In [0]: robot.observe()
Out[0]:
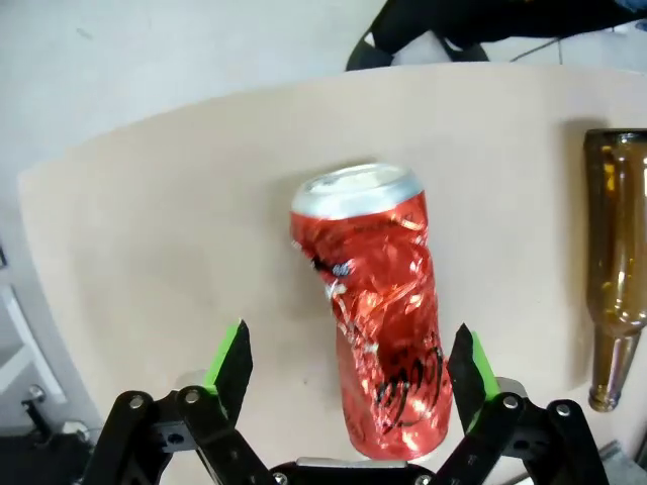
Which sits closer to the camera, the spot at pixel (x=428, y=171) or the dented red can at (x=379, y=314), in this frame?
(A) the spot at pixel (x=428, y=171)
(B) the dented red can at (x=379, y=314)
B

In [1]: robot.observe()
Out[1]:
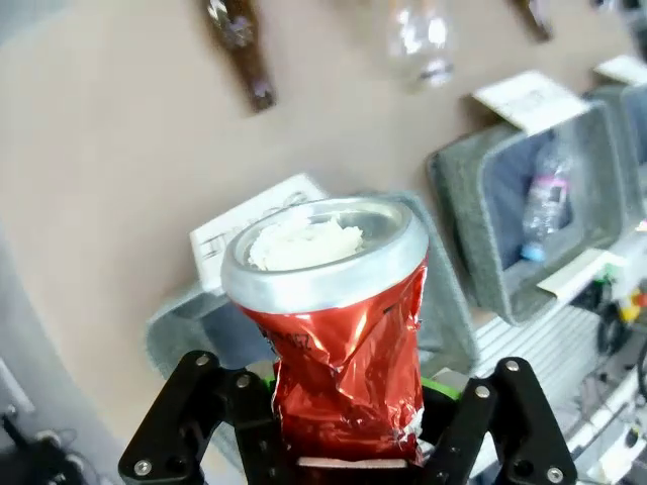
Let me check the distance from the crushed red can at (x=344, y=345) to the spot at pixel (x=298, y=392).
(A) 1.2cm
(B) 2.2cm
B

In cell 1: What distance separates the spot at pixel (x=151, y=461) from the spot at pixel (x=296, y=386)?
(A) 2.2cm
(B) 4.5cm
B

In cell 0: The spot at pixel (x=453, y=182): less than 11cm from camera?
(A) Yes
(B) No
B

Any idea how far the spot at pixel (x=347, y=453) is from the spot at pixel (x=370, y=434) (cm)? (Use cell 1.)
0.9cm

